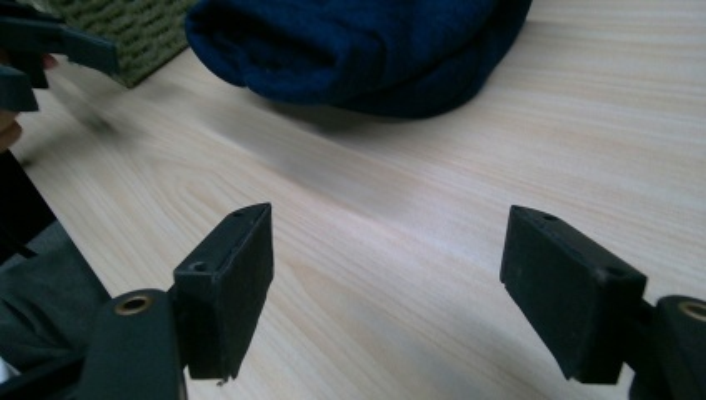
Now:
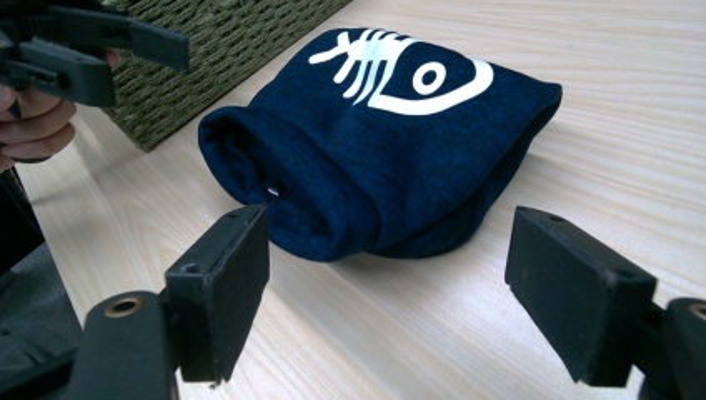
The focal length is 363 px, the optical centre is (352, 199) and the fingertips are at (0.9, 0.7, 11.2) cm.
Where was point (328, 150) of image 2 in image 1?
[324, 10]
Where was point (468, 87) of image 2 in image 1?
out of view
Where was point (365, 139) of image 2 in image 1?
out of view
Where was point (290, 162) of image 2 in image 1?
[285, 19]
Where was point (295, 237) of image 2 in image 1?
[296, 78]
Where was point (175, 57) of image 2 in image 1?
out of view
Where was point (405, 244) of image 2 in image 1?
[412, 84]
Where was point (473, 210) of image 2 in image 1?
[480, 55]
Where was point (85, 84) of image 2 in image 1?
out of view
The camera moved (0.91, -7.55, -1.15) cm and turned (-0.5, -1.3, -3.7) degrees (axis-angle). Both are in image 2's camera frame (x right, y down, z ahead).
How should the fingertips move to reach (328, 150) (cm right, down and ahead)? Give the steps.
In image 1: (324, 10)
Lens distortion: small
Without the rotation = (324, 10) rotated by (0.5, 1.3, 3.7) degrees = (345, 5)
Shift in y = 5 - 150 = -145 px
Pixels from centre = 5 - 199 = -194 px
Depth = (focal length · move down - pixels from centre · move ahead) / shift = (363 · (-7.55) - (-194) · (-1.15)) / (-145) = (-2740.65 - 223.1) / (-145) = -2963.75 / (-145) = 20.4 cm
Right of the camera = (x - centre x) · depth / focal length = (328 - 352) · 20.4 / 363 = -1.3 cm
Down from the camera = (y - centre y) · depth / focal length = (150 - 199) · 20.4 / 363 = -2.8 cm
From the fingertips = (right, down, depth) - fingertips = (-1.3, -2.8, 20.4) - (0.9, 0.7, 11.2) = (-2.2, -3.5, 9.2) cm
Between the fingers? no
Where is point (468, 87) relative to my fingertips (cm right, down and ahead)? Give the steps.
In image 1: out of view, so can't triangulate
Depth by eye ≈ 19.6 cm
Right of the camera = (x - centre x) · depth / focal length = (468 - 352) · 19.6 / 363 = 6.3 cm
Down from the camera = (y - centre y) · depth / focal length = (87 - 199) · 19.6 / 363 = -6.0 cm
From the fingertips = (right, down, depth) - fingertips = (6.3, -6.0, 19.6) - (0.9, 0.7, 11.2) = (5.4, -6.7, 8.4) cm
Between the fingers? no
